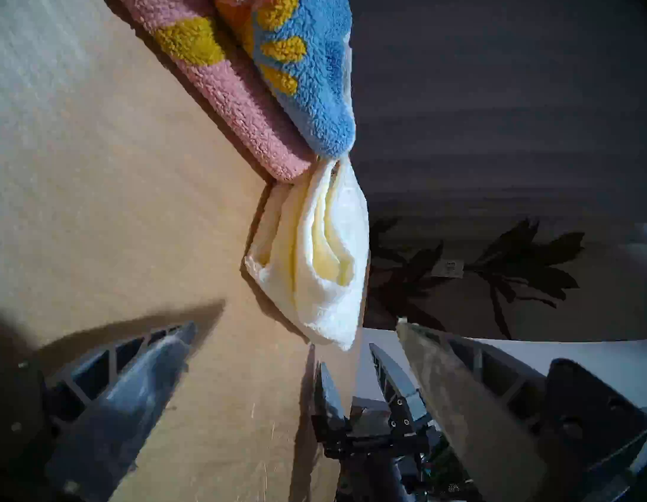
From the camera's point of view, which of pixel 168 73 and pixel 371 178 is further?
pixel 371 178

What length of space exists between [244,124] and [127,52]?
0.069 meters

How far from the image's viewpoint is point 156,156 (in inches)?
4.70

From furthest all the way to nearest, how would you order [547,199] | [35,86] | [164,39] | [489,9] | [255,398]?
[547,199]
[489,9]
[255,398]
[164,39]
[35,86]

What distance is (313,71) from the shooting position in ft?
0.437

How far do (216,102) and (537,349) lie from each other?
0.991 metres

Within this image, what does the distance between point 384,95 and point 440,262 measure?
0.722 meters

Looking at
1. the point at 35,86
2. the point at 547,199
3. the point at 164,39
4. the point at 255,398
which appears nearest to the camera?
the point at 35,86

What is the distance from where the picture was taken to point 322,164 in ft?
0.683

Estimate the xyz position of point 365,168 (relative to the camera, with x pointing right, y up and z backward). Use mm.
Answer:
(175, 337, -1173)

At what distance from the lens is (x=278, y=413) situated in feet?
0.831

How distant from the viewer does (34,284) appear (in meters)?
0.073

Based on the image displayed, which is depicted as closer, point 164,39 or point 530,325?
point 164,39

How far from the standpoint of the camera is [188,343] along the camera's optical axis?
0.327 ft

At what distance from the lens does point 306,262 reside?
17.8 centimetres

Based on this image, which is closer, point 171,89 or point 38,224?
point 38,224

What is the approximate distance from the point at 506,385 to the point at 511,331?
4.467ft

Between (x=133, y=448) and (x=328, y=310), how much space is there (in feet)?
0.486

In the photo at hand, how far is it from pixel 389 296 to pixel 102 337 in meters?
1.296

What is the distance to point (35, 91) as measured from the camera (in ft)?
0.217

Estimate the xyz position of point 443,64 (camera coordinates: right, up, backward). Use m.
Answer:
(0.354, 0.538, -0.780)

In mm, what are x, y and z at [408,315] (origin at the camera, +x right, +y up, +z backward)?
(383, -287, -1294)

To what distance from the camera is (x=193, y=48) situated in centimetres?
11.1
